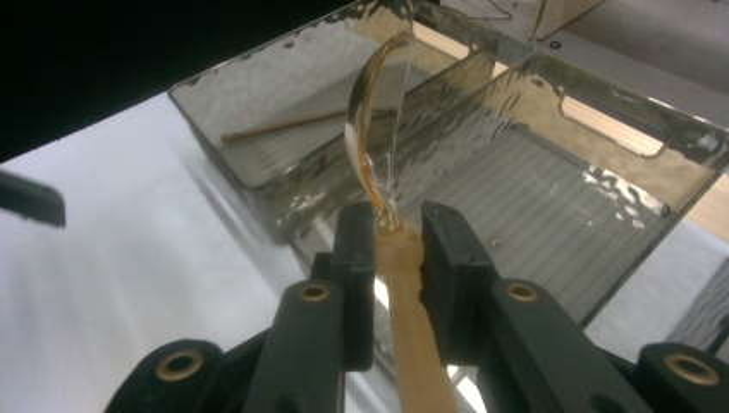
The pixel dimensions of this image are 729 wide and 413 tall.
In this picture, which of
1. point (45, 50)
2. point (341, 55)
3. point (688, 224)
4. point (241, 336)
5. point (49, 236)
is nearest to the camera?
point (241, 336)

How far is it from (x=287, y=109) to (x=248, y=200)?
0.172 m

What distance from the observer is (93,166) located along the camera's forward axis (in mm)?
383

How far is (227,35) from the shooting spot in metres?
0.600

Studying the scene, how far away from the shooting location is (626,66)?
1024 millimetres

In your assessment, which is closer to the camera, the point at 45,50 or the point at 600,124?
the point at 600,124

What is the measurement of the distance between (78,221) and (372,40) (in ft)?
1.158

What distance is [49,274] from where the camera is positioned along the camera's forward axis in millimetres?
308

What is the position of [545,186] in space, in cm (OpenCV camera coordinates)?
(15.6, -1.7, 31.9)

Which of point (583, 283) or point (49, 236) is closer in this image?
point (583, 283)

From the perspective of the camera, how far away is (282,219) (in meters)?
0.283

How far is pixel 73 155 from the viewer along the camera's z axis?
0.395 m

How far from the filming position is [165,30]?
1.825 ft

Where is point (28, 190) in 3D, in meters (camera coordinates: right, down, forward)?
(-0.174, -0.009, 0.193)

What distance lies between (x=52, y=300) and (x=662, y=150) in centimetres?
48.3

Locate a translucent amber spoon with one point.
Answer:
(370, 136)

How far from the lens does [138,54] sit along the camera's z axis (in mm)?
559

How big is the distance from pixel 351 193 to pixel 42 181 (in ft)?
1.108
